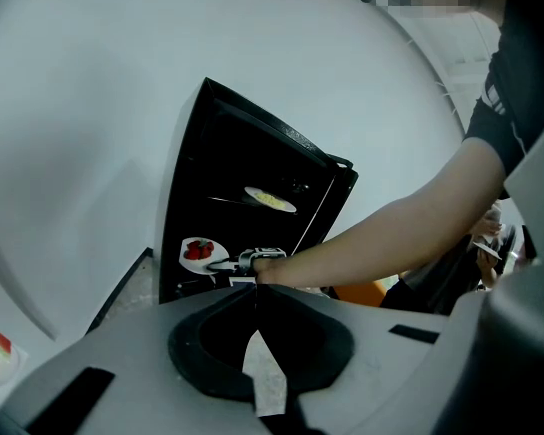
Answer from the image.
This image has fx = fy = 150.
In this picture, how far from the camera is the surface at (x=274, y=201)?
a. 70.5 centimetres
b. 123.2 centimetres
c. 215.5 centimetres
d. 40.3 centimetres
d.
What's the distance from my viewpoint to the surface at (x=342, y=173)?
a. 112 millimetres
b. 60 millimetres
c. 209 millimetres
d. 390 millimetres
d.
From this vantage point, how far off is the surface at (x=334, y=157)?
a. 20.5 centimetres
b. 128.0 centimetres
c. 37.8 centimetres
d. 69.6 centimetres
c.
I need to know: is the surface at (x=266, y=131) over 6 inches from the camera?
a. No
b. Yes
b.
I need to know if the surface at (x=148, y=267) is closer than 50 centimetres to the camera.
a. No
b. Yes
a.
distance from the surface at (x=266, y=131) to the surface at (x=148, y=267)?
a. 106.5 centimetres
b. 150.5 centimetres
a.
